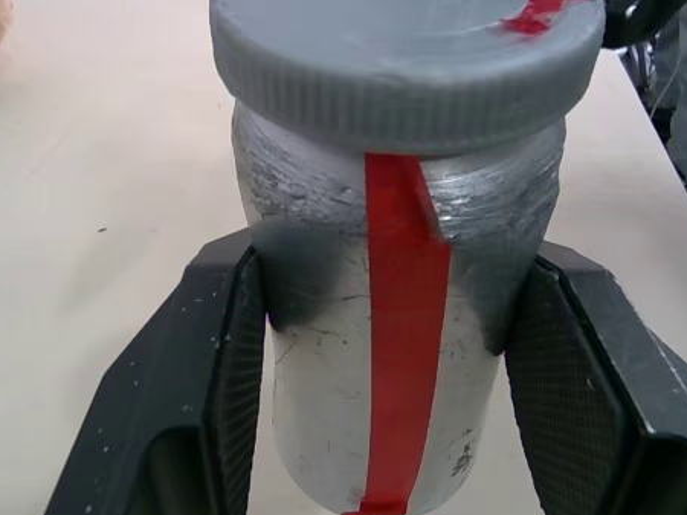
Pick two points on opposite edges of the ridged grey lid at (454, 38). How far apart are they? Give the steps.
Physical size ~ 4.3 cm
Endpoints: (212, 38), (600, 38)
Size in pixels = 600 - 212 = 388 px
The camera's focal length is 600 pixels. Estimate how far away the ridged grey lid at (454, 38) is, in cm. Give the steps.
Depth = focal length * physical size / size in pixels = 600 * 4.3 / 388 = 6.6 cm
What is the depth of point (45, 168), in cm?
34.3
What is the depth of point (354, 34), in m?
0.063
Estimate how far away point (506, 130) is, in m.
0.062
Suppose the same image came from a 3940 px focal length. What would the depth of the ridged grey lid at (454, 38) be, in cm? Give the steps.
Depth = focal length * physical size / size in pixels = 3940 * 4.3 / 388 = 43.7 cm
